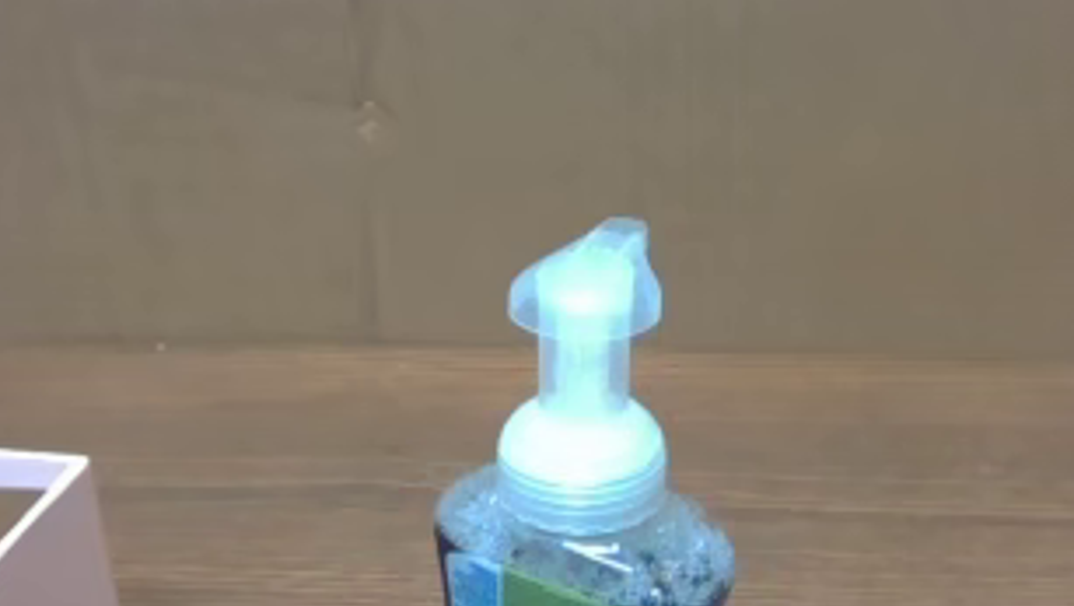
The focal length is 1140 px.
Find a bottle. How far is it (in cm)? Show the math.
Location: (585, 558)
Edges: (439, 548), (729, 548)
Apparent size = 729 - 439 = 290 px
Actual size ~ 7.5 cm
Depth = focal length * actual size / apparent size = 1140 * 7.5 / 290 = 29.5 cm
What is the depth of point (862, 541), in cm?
46.5
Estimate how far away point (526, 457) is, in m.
0.278
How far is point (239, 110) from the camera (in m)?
0.583
